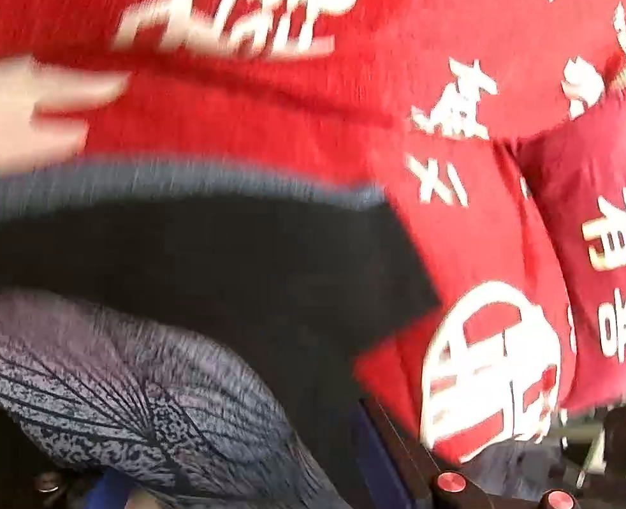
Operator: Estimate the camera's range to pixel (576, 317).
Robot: It's 0.608 m away.
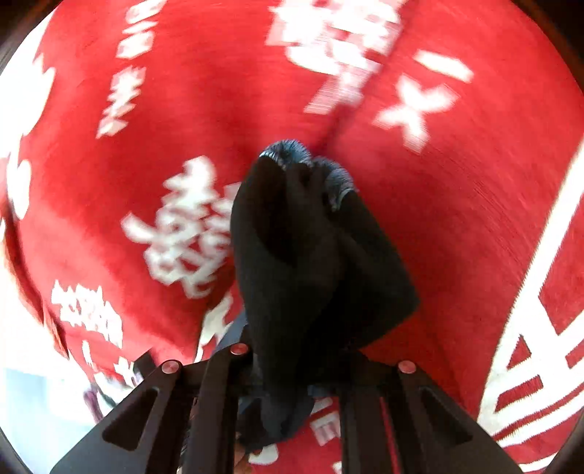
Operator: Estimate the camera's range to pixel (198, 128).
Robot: It's 0.214 m away.
